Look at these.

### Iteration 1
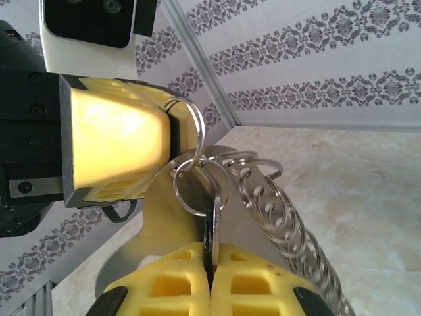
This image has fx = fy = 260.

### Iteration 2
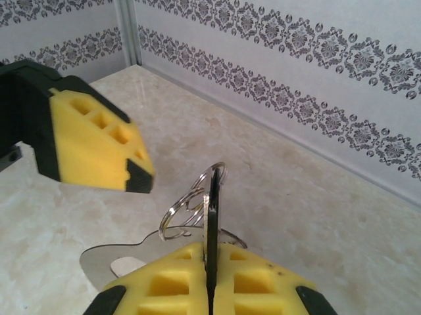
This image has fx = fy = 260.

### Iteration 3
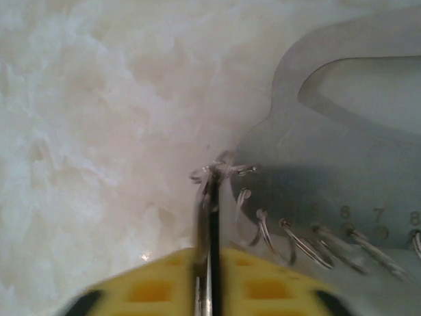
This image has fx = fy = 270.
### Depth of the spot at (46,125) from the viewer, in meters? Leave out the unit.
0.161

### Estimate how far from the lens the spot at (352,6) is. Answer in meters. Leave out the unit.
0.107

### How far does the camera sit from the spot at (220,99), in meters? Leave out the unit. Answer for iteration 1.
0.882

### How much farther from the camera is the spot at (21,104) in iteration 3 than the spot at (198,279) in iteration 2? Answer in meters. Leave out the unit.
0.103

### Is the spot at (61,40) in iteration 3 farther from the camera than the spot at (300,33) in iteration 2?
no

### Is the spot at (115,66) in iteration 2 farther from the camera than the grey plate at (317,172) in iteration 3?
yes

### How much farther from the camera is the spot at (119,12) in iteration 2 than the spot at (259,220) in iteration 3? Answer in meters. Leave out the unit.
0.617

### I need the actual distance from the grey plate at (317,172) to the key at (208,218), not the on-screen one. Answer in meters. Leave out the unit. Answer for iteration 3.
0.050

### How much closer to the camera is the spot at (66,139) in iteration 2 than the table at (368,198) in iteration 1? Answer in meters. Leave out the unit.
0.267

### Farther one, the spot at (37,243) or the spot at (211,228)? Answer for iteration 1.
spot at (37,243)

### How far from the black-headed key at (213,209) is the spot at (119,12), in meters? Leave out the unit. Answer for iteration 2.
0.838

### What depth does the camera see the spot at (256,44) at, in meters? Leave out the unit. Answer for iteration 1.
0.642

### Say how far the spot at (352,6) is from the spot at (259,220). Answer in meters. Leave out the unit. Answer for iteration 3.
0.094

